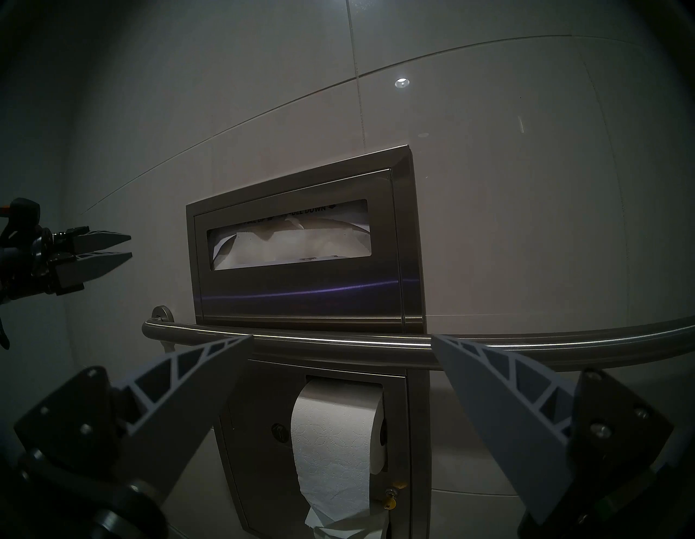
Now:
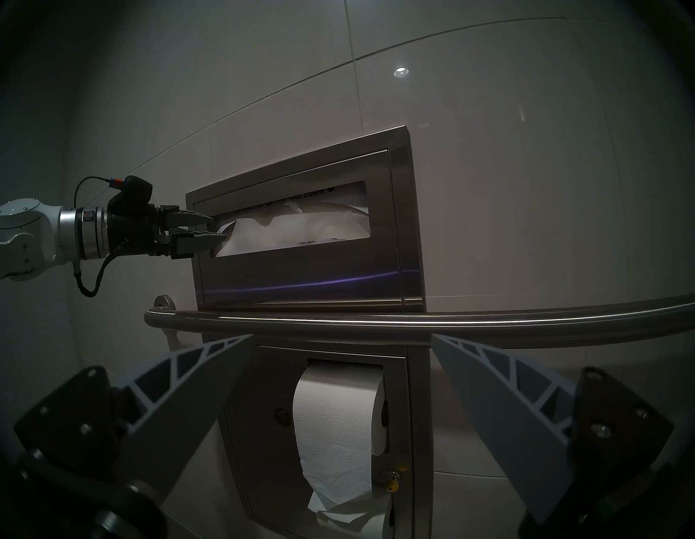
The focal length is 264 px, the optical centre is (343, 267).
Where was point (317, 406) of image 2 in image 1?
[315, 424]
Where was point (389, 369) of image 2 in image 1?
[388, 388]
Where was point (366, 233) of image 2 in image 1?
[367, 251]
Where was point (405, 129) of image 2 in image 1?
[408, 149]
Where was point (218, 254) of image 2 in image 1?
[218, 268]
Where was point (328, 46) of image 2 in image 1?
[331, 61]
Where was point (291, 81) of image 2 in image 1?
[294, 96]
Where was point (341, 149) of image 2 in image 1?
[343, 166]
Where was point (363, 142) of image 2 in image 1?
[365, 160]
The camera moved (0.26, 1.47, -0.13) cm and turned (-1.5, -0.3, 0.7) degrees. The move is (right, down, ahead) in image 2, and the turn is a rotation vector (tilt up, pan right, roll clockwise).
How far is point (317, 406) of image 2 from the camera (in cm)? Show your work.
Match in image 1: (315, 424)
Lens distortion: too large to triangulate
Depth ≈ 34.7 cm
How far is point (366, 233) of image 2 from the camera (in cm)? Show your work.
Match in image 1: (367, 251)
Lens distortion: small
With the camera's turn undone = (367, 251) rotated by (1.5, 0.3, -0.7) degrees = (368, 244)
Parallax in y = 244 - 233 = 11 px
Pixels from centre = 244 - 267 = -23 px
Depth = (focal length · move down - pixels from centre · move ahead) / parallax = (264 · 1.47 - (-23) · (-0.13)) / 11 = (388.08 - 2.99) / 11 = 385.09 / 11 = 35.0 cm
